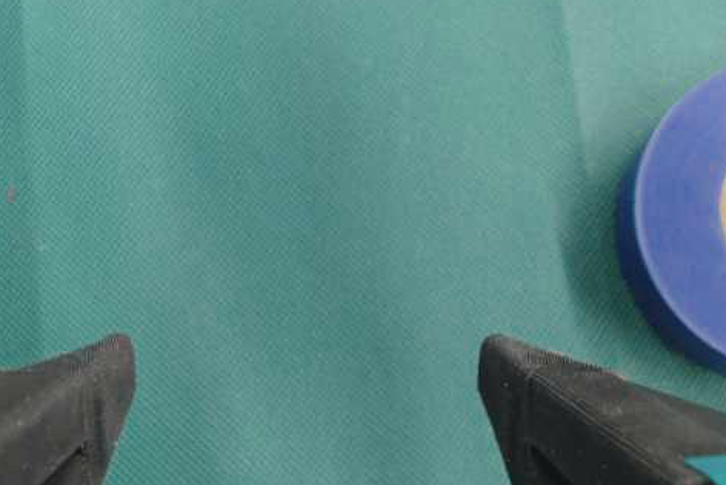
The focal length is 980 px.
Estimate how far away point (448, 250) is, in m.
0.241
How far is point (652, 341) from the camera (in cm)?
23.4
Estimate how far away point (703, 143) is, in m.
0.223
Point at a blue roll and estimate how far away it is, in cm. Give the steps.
Pixel: (683, 250)
Endpoints: (700, 82), (700, 362)
Apparent size = 362 - 82 = 280 px
Real size ≈ 6.5 cm
Depth = focal length * real size / apparent size = 980 * 6.5 / 280 = 22.8 cm
